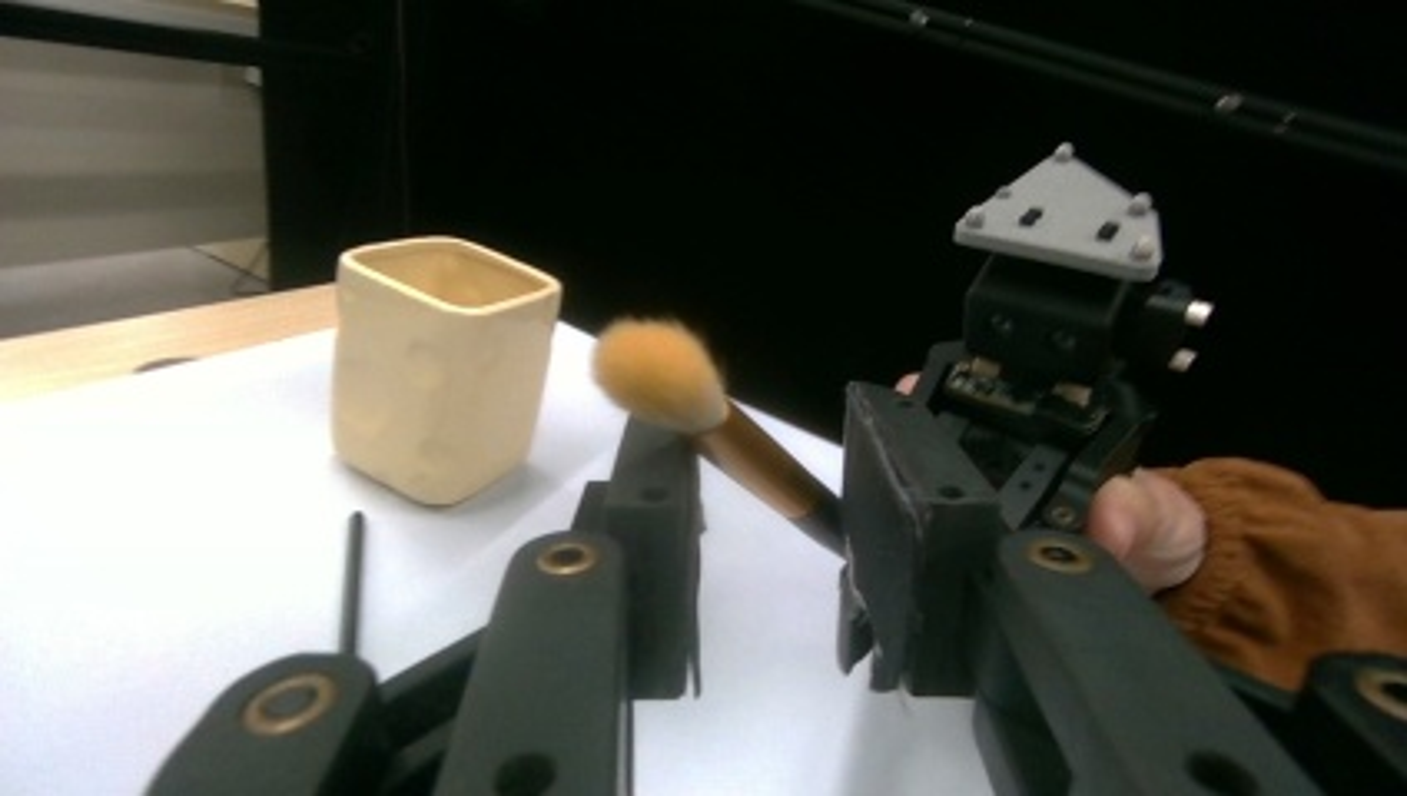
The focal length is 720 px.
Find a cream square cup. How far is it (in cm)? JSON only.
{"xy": [439, 363], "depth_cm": 31.6}
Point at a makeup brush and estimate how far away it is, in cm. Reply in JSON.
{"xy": [715, 412], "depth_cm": 9.3}
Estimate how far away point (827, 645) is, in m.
0.351
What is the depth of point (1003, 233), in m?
0.209
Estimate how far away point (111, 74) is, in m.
1.241
